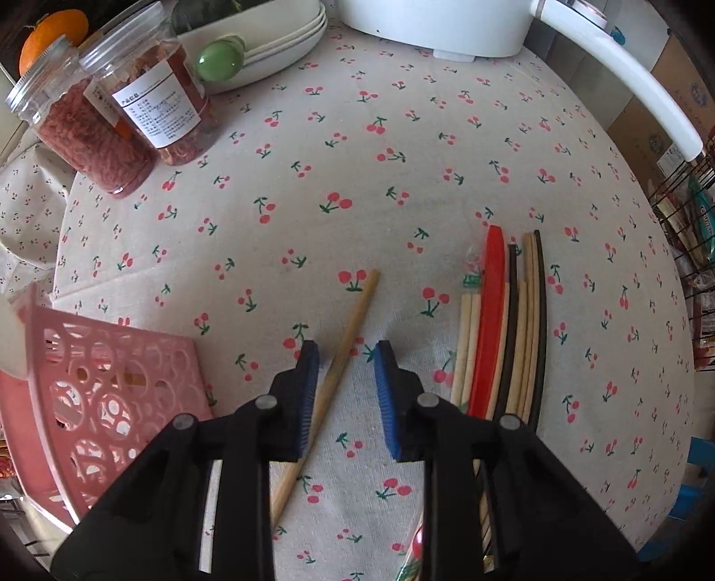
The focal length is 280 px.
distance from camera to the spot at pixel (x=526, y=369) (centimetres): 11.1
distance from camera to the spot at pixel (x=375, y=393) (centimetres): 12.0
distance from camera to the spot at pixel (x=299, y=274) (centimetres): 13.7
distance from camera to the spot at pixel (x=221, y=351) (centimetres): 12.9
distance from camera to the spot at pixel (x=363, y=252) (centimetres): 13.8
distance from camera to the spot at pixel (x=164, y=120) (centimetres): 12.2
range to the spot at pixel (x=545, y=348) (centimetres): 11.4
